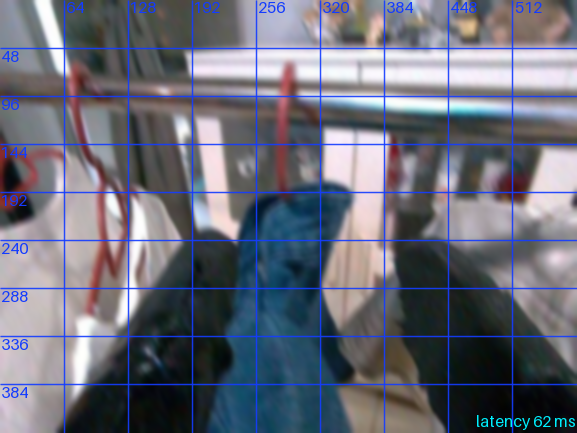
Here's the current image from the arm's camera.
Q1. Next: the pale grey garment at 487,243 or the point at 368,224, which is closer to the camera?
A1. the pale grey garment at 487,243

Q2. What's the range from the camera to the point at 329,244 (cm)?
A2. approximately 21.2 centimeters

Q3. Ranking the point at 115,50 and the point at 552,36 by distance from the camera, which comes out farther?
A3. the point at 115,50

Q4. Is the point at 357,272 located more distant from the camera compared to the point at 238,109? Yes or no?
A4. yes

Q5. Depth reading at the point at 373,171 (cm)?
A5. approximately 70.6 centimeters

